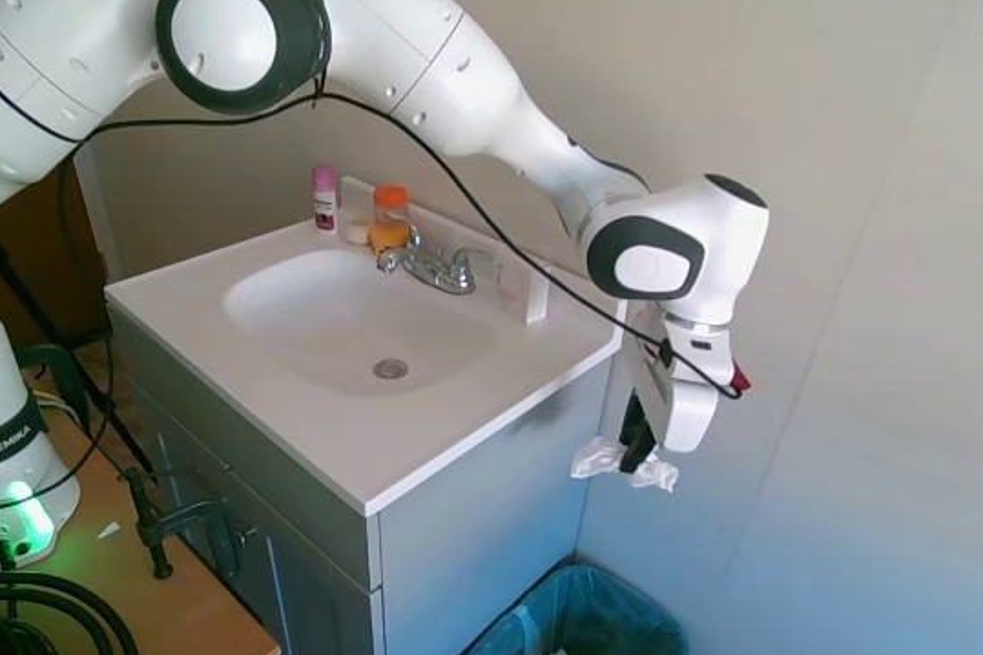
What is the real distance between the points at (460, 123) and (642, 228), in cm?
19.2
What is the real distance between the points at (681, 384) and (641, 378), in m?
0.109
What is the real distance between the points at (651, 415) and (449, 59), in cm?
40.9
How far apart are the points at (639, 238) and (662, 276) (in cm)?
4.5
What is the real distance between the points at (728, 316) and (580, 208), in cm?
18.3
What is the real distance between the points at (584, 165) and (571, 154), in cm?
2.0
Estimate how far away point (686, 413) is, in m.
0.694
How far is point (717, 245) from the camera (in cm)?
66.2
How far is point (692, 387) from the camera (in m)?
0.692
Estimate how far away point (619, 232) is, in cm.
64.3
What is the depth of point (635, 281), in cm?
66.0
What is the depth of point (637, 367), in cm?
81.7
